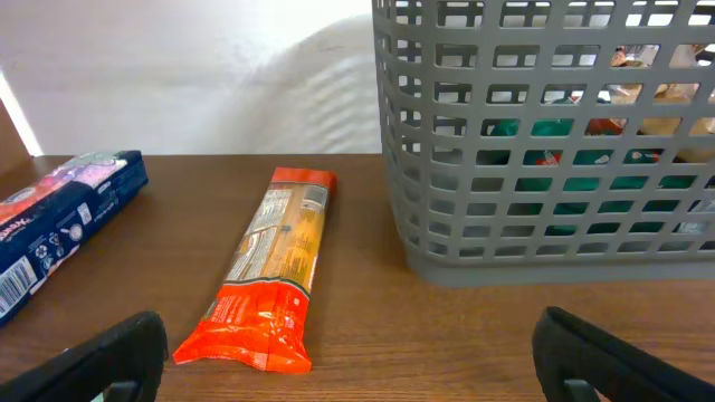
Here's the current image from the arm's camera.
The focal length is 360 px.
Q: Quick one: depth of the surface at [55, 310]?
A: About 0.320 meters
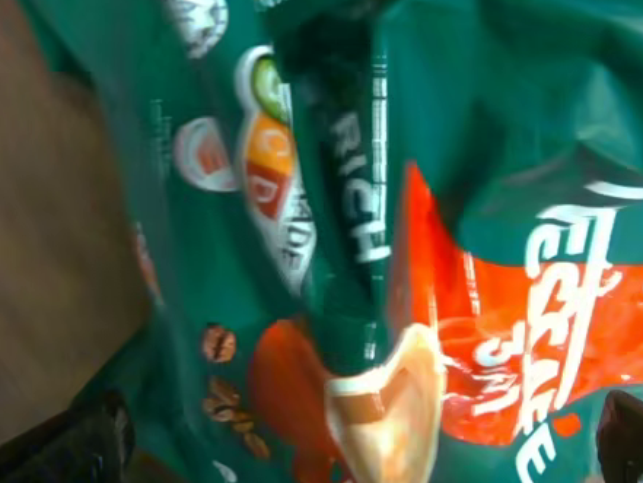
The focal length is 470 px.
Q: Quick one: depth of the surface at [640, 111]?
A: About 0.071 meters
